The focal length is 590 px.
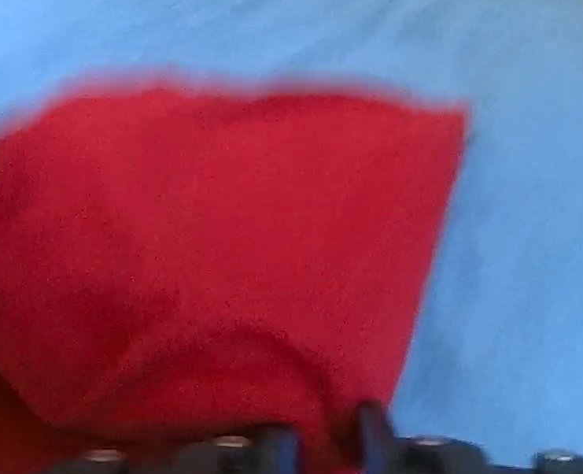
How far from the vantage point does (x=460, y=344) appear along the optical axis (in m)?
0.21

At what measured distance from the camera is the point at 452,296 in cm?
23.5

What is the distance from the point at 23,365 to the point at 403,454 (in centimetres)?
12.0

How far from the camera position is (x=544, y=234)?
279mm

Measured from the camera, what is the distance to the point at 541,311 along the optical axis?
23.0 cm

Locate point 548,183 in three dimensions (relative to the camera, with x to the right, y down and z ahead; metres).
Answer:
(0.152, -0.035, 0.325)

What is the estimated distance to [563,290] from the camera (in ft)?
0.80

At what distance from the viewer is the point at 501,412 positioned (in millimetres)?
185

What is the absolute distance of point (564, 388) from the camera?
0.20 meters

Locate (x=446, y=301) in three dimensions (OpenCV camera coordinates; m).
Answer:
(0.063, 0.026, 0.233)

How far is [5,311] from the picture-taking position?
168 millimetres

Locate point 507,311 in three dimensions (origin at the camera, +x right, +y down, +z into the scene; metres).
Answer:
(0.089, 0.030, 0.229)

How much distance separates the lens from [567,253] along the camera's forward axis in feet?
0.87
